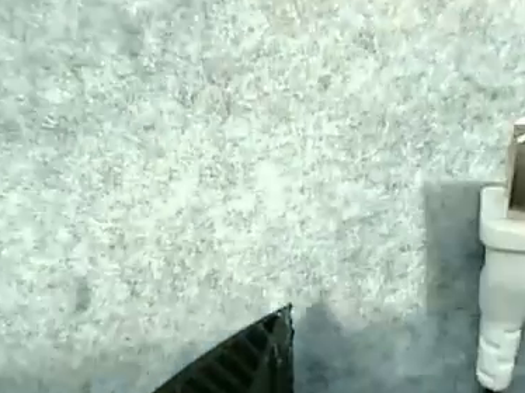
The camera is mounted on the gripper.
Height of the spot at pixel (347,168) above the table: 0 millimeters.
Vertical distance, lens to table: 122 millimeters.
